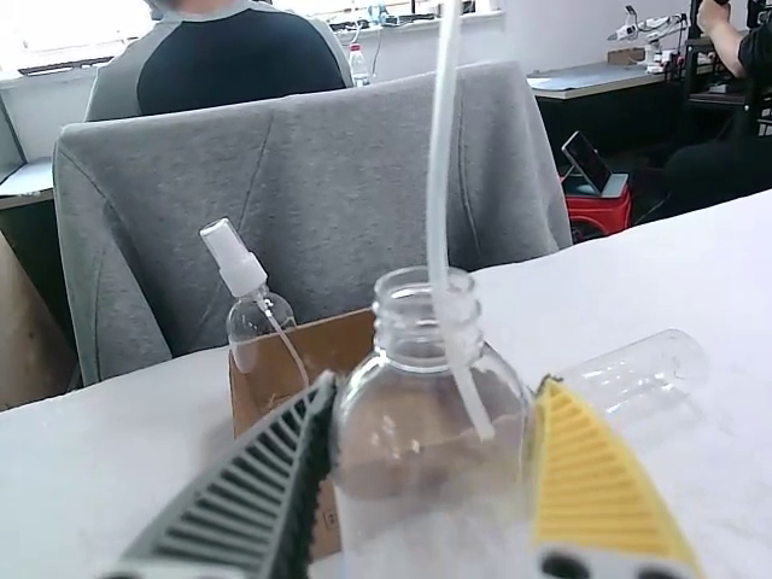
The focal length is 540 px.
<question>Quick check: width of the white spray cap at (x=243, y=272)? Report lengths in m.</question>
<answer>0.019</answer>
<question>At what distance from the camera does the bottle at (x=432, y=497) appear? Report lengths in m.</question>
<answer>0.111</answer>
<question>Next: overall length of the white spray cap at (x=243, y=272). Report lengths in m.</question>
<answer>0.046</answer>
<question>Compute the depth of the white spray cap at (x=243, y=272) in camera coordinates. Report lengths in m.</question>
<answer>0.323</answer>
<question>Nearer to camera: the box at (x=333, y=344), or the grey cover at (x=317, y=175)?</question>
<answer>box</answer>
